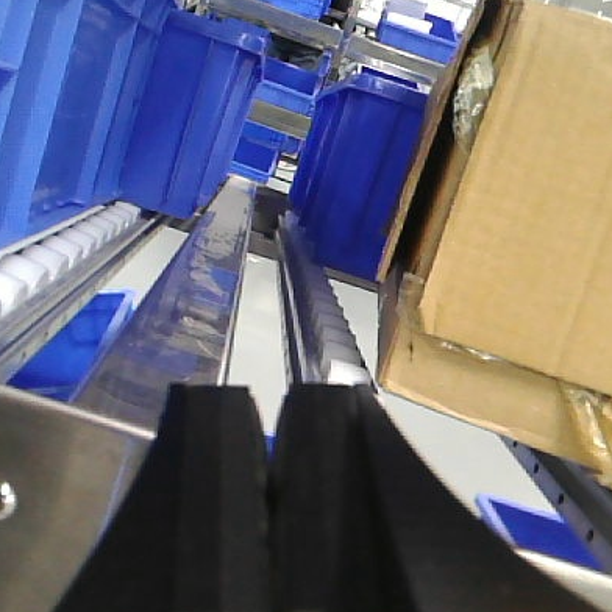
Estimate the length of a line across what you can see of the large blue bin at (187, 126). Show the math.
Actual span ≈ 16.9 cm
Edge pixels: (160, 211), (221, 22)
Span in the image = √((221 − 160)² + (211 − 22)²) = 199 px
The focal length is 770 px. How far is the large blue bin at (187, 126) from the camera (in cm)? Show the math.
Depth = focal length × actual span ÷ span in the image = 770 × 16.9 ÷ 199 = 65.4 cm
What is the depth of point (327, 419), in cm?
10.7
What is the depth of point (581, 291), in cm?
34.7
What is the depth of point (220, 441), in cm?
9.8
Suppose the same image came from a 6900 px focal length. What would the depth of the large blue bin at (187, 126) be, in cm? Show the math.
Depth = focal length × actual span ÷ span in the image = 6900 × 16.9 ÷ 199 = 586.0 cm
